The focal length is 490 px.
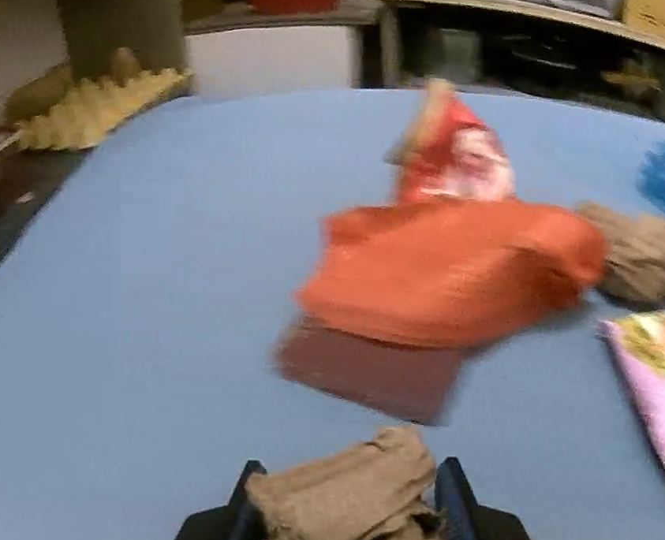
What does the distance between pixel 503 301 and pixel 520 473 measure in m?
0.06

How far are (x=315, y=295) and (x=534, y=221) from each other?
0.289 ft

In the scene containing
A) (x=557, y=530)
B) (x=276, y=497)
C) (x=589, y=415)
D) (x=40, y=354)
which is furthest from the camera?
(x=40, y=354)

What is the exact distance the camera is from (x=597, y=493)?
0.13 meters

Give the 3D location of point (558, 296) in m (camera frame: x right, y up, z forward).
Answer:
(0.092, -0.008, 0.184)

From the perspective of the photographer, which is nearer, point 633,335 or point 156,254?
point 633,335

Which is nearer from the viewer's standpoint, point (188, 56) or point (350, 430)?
point (350, 430)

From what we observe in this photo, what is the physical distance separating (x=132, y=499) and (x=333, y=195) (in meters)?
0.20

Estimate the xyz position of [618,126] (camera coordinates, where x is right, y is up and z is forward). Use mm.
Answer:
(259, 142, 380)

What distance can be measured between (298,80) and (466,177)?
707 millimetres

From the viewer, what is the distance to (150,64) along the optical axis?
0.81m

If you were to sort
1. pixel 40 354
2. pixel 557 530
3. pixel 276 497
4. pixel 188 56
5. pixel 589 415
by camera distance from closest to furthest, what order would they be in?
pixel 276 497 → pixel 557 530 → pixel 589 415 → pixel 40 354 → pixel 188 56

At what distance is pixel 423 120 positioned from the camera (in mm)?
208

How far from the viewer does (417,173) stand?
8.31 inches

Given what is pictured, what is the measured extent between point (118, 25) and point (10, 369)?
0.81 m

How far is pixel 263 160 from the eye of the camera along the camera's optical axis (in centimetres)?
33.0

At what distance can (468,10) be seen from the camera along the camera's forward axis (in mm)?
895

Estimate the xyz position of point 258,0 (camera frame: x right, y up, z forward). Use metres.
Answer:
(-0.138, 0.508, 0.800)

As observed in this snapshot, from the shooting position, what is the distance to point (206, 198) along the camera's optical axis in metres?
0.29

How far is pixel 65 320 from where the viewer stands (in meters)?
0.22

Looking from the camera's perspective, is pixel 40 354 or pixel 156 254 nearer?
pixel 40 354

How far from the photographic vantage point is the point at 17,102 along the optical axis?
66.5 centimetres

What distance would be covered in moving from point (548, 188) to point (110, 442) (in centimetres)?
28.3
